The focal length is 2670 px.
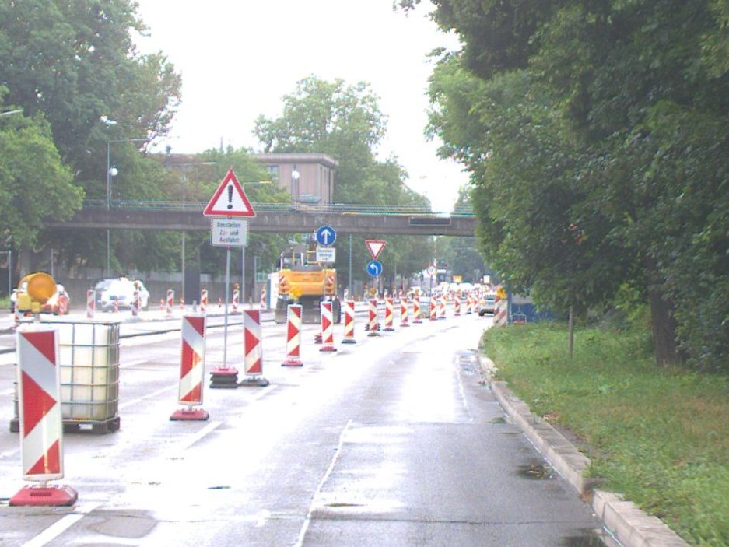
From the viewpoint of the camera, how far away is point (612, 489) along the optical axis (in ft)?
65.2

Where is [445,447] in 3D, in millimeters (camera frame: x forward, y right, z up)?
(24786, 756, -1603)

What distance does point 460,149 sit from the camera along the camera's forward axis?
6699 cm

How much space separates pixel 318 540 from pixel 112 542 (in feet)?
4.14

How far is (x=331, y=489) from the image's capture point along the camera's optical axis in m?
19.7

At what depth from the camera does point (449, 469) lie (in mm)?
21612

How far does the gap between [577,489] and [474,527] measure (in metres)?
3.19

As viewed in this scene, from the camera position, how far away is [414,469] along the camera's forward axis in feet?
71.0

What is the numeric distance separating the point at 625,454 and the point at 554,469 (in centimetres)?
61

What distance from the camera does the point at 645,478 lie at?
18873 millimetres

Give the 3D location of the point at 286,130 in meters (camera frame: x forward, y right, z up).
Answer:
(42.74, -1.25, 2.27)

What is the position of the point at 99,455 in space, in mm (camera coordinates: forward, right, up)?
(23060, -2293, -1563)

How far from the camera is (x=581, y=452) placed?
902 inches

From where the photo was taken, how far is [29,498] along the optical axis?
1833 cm

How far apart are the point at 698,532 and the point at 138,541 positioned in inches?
128

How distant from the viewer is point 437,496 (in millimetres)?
19045
